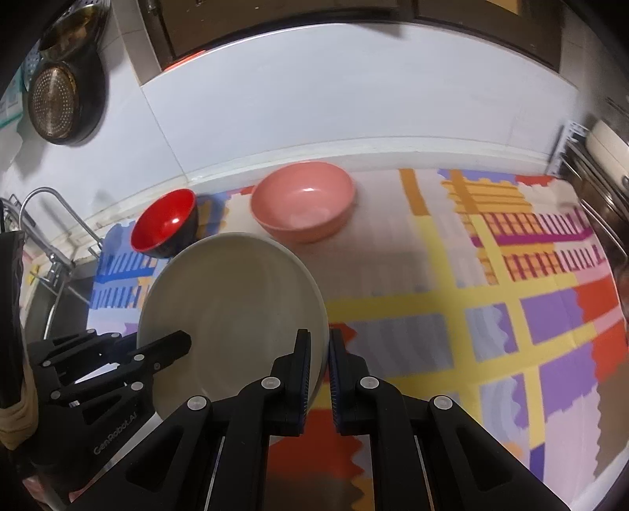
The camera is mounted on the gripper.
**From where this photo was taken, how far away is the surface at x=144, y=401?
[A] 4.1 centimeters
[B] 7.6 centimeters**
B

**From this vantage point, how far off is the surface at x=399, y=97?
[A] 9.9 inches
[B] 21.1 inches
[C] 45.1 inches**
A

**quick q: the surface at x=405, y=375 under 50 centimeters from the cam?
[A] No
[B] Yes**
B

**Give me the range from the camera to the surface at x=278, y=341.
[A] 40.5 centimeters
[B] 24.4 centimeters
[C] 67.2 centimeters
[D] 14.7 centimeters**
D

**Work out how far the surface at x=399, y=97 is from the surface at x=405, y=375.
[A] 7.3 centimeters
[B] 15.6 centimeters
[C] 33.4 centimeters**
C

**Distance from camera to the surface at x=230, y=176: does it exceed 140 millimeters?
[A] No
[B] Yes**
B

